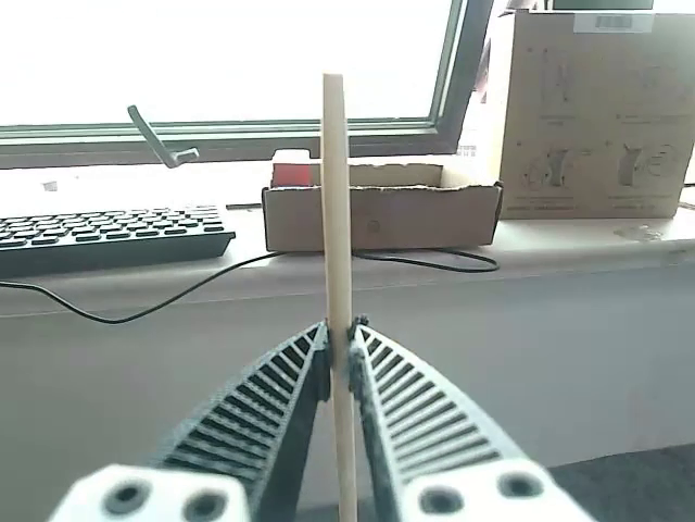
farther from camera: the surface at <678, 325> or the surface at <399, 317>?
=> The more distant is the surface at <678, 325>.
Can you tell how far the surface at <17, 91> is from the camera? Roughly is fine.
=> It's 25 in away.
the camera and the surface at <519, 38> more than 9 in apart? True or false?
=> true
Compare the depth of the surface at <35, 183> and the surface at <190, 364>. Which is farther?
=> The farther one is the surface at <35, 183>.
How far is the surface at <17, 91> away from the surface at <190, 364>? Roughly is fine.
=> Estimated: 19 in.
Find the depth of the surface at <666, 308>. Roughly is fine.
=> The depth is 20 in.
